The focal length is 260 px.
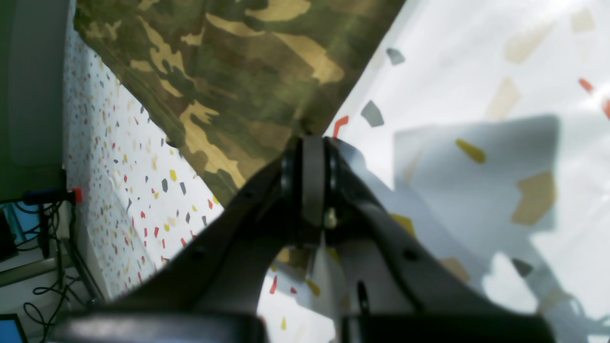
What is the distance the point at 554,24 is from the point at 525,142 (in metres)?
0.034

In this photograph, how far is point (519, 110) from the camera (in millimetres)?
80

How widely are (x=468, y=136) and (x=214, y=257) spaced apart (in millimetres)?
88

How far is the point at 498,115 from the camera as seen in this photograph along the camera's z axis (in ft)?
0.272

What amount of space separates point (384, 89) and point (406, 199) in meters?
0.045

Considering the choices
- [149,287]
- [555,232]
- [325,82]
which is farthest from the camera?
[325,82]

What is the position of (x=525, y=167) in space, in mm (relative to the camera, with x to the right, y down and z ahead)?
(68, -2, 81)

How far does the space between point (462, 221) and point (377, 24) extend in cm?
8.2

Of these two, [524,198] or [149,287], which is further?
[524,198]

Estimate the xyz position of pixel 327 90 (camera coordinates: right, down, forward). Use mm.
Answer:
(8, -39, 121)

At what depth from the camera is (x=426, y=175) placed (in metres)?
0.099

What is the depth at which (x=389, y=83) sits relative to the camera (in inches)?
4.04

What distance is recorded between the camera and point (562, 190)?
0.076m

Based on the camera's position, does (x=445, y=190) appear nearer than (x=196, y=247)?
No

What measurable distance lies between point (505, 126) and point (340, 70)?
6.7 centimetres

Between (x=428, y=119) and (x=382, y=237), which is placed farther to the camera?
(x=428, y=119)

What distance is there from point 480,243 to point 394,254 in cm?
5.0

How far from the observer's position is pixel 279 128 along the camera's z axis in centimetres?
14.3

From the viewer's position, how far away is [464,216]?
0.307ft

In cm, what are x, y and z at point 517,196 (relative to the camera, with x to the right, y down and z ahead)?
(6.7, 0.7, 8.3)

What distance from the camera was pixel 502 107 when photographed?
82 mm

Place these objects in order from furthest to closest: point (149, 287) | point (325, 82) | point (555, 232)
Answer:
point (325, 82)
point (555, 232)
point (149, 287)

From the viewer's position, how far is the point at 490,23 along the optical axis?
8.0 centimetres
